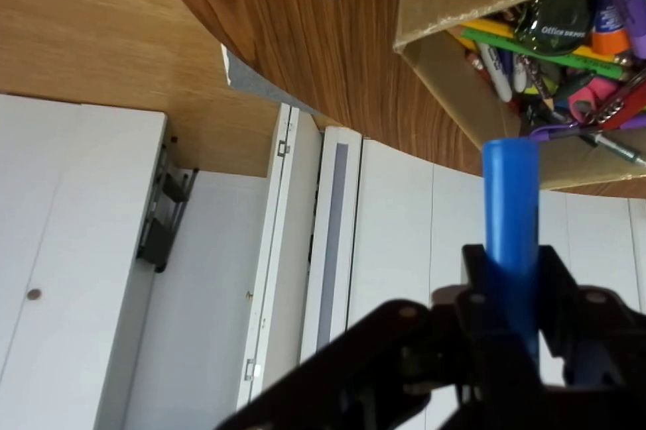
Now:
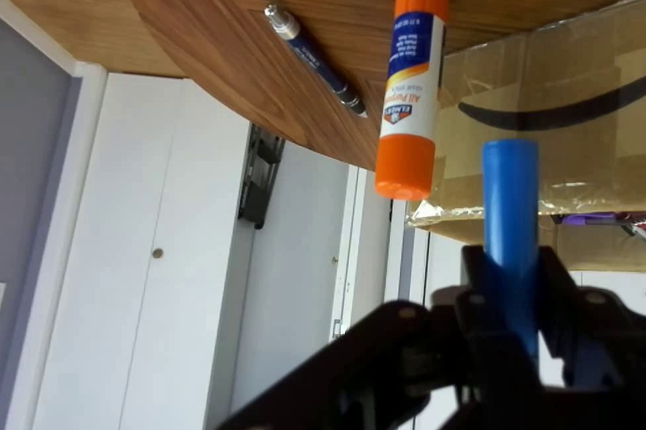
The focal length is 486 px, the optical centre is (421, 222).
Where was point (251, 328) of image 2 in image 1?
[143, 382]
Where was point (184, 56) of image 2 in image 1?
out of view
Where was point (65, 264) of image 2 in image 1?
out of view
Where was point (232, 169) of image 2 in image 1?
[133, 201]
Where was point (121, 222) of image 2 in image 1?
out of view
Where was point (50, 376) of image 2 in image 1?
out of view
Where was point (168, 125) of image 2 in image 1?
[60, 152]
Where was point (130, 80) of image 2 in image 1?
[18, 102]
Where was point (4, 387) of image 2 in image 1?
out of view
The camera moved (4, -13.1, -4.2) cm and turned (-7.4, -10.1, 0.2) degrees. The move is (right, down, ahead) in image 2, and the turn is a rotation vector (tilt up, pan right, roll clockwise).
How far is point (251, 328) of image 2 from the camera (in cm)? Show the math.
Match in image 1: (143, 382)
Lens distortion: small
Without the rotation = (143, 382) rotated by (7.4, 10.1, -0.2) degrees = (254, 306)
Parallax in y = 306 - 328 = -22 px
Pixels from centre = 306 - 222 = 84 px
Depth = (focal length * move down - pixels from centre * move ahead) / parallax = (486 * (-13.1) - 84 * (-4.2)) / (-22) = (-6366.6 - (-352.8)) / (-22) = -6013.8 / (-22) = 273.4 cm
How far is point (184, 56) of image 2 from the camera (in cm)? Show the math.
Match in image 1: out of view, so can't triangulate
Estimated depth ≈ 33.7 cm
